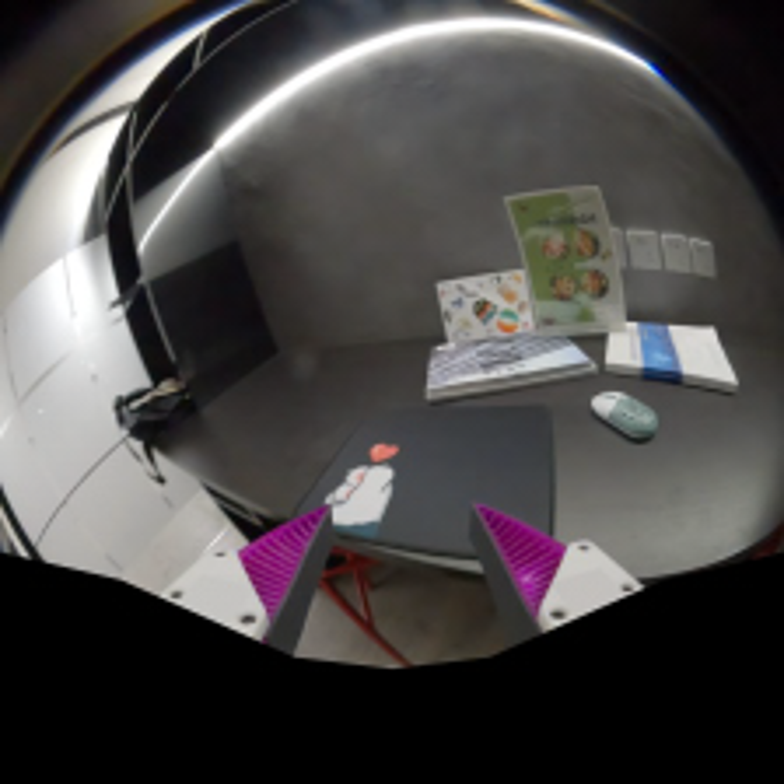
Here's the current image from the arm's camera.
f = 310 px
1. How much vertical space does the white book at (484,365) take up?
It stands 2.5 centimeters high.
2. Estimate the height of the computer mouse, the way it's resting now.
It stands 2.8 centimeters high.
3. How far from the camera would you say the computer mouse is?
The computer mouse sits about 31.0 centimeters away.
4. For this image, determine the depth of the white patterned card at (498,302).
About 65.2 centimeters.
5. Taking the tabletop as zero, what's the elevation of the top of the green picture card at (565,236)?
It reaches 30.8 centimeters.
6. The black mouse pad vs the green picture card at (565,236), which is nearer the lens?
The nearer one is the black mouse pad.
